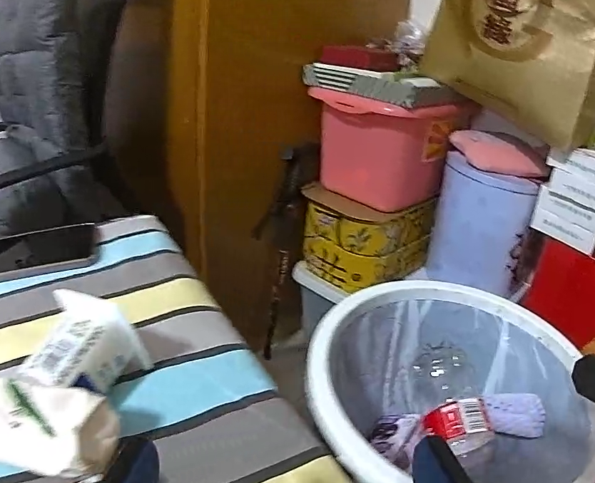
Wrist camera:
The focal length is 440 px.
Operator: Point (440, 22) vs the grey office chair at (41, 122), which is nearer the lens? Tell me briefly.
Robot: the grey office chair at (41, 122)
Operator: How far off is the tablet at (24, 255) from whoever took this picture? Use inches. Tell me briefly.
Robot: The camera is 14.9 in from the tablet at (24, 255).
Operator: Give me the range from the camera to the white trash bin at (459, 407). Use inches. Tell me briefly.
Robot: I'd say 12.6 in.
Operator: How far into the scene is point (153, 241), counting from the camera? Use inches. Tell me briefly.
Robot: Its depth is about 16.8 in.
